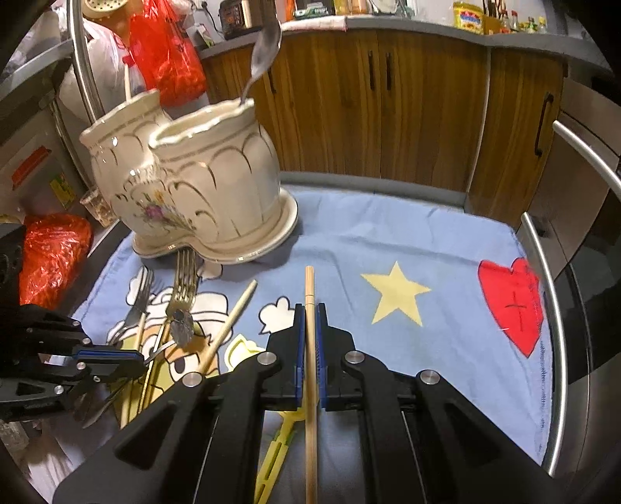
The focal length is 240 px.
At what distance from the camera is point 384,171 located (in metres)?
0.953

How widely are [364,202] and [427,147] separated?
2.599 feet

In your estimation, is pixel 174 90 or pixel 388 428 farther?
pixel 174 90

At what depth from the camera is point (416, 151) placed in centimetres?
81.8

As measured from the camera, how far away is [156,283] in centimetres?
19.6

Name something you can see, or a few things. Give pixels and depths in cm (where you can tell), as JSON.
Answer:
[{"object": "small glass", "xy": [95, 207]}, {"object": "wooden chopstick", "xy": [309, 287], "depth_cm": 13.4}, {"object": "steel appliance handle", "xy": [557, 323]}]

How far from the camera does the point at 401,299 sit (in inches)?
5.95

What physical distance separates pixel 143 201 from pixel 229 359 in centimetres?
13.5

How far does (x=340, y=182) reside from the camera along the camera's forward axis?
1.079 m

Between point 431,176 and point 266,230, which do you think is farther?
point 431,176

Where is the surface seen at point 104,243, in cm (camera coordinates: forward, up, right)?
(35.9, 2.3, -41.6)

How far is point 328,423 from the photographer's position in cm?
10.8

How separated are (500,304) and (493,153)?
719mm

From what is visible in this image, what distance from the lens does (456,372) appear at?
0.111 metres

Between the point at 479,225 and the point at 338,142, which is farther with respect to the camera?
the point at 338,142

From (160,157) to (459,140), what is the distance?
96.7 cm

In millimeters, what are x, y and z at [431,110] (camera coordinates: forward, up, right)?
(665, 525, 452)

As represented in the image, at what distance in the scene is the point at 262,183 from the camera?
15.2cm
